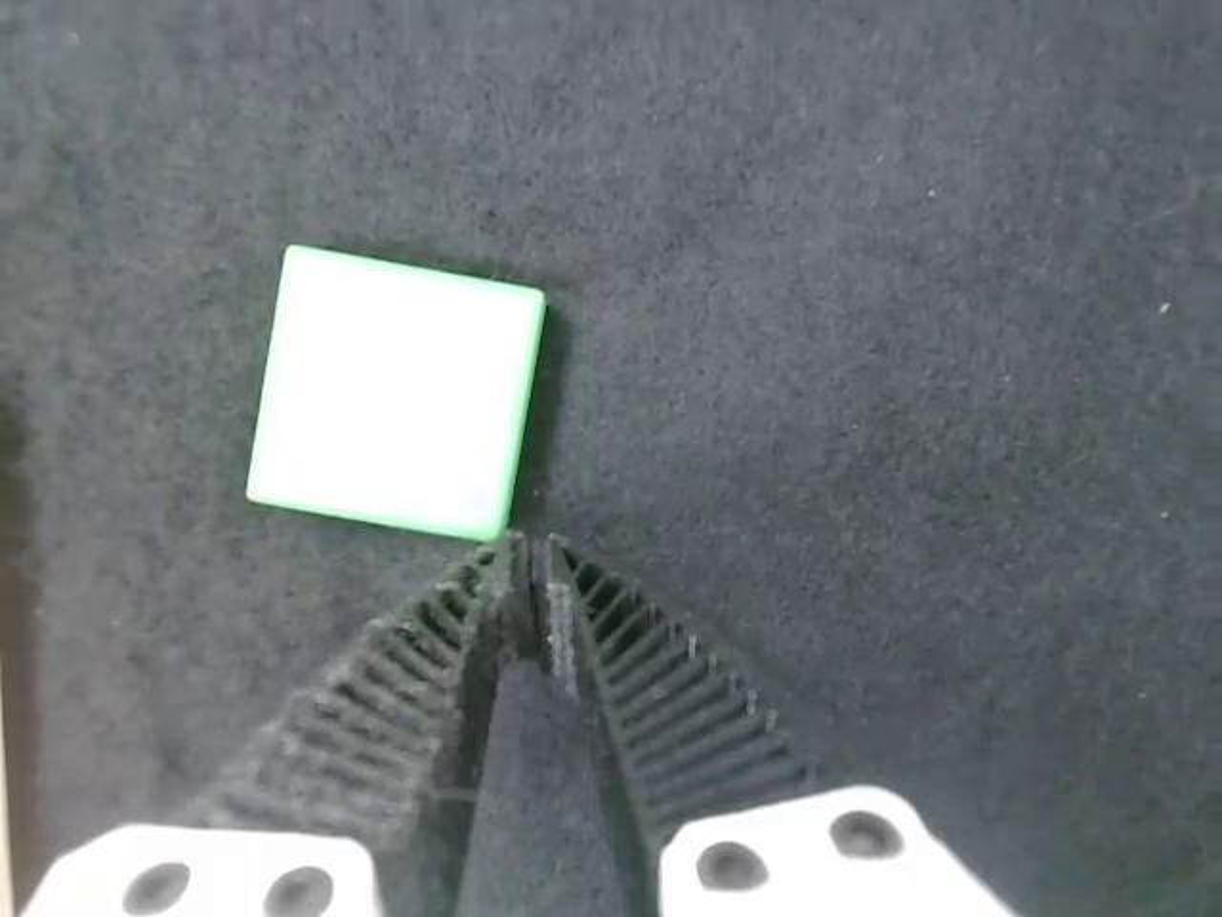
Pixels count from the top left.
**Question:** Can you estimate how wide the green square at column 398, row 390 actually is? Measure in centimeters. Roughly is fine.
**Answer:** 4 centimetres

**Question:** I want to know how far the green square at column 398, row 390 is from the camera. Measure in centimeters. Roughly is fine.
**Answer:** 12 centimetres

